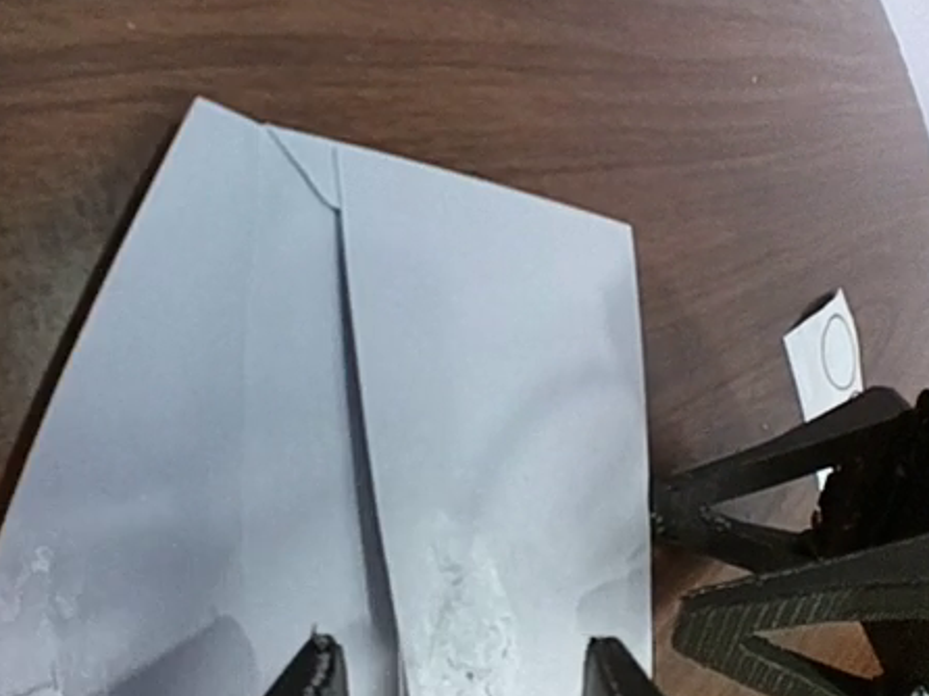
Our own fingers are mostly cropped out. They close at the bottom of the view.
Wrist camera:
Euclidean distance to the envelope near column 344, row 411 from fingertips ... 2 inches.
